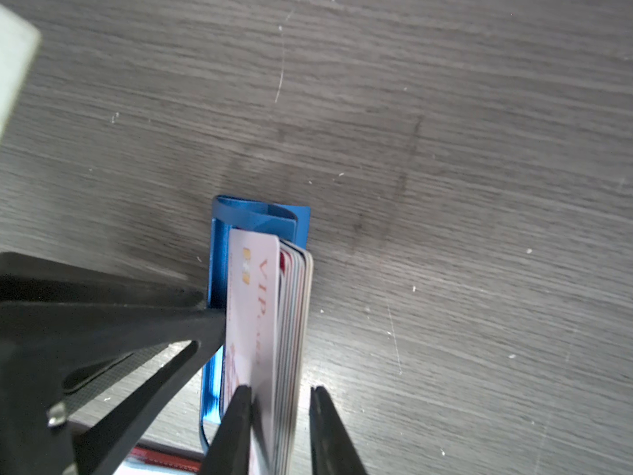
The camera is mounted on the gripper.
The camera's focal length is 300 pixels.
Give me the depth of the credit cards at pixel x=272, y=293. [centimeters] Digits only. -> 8.8
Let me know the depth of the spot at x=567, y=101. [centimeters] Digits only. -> 12.6
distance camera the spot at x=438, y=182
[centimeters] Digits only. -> 13.5
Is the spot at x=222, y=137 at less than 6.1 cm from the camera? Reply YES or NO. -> NO
